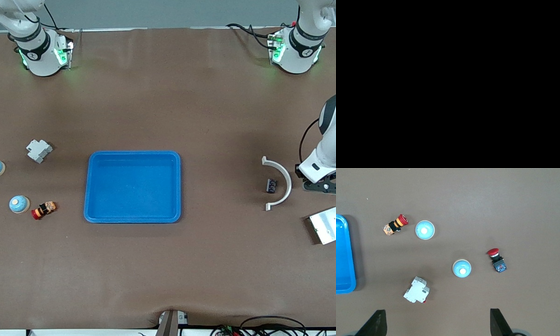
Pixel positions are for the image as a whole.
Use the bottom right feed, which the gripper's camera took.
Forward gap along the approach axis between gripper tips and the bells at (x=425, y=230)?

Roughly 40.6 centimeters

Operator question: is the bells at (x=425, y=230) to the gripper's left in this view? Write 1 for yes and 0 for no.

1

